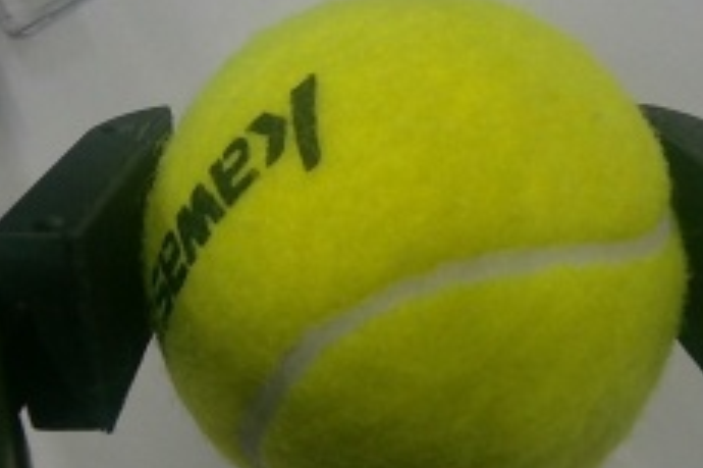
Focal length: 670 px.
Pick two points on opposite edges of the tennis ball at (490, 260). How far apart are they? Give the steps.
True size: about 6.2 cm
Opposite edges: (145, 260), (683, 260)
Apparent size = 683 - 145 = 538 px
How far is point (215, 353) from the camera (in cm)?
6.9
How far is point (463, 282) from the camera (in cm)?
6.1
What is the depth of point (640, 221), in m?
0.070
